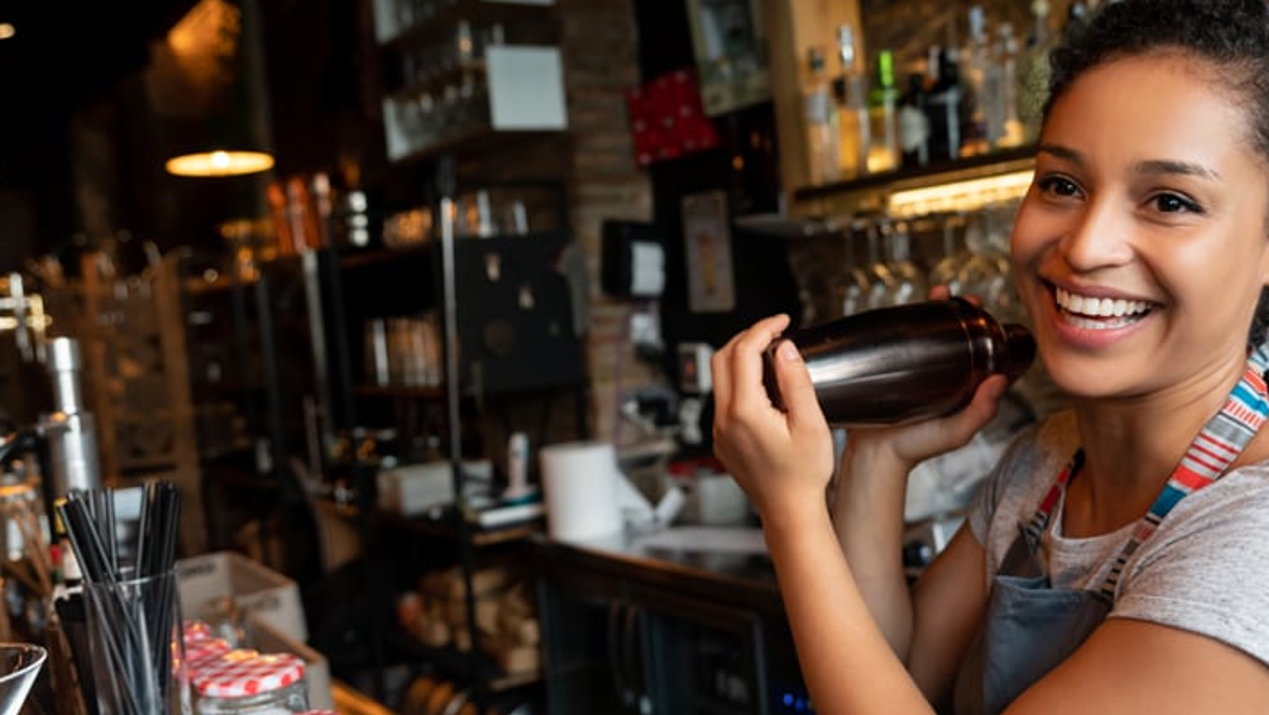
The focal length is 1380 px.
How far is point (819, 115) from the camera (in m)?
3.418
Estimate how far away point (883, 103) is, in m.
3.334
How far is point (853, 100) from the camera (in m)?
3.402
